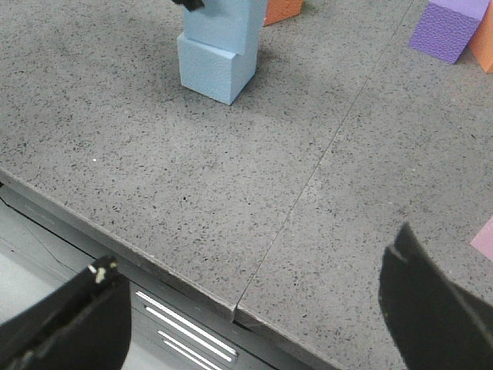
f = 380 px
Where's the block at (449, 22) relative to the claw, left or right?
right
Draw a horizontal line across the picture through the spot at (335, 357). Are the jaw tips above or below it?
above
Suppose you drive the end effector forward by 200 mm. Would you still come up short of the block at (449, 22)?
yes
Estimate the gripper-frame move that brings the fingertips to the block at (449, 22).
224 mm to the right, then 81 mm up, then 365 mm forward
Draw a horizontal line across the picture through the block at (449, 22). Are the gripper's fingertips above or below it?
below
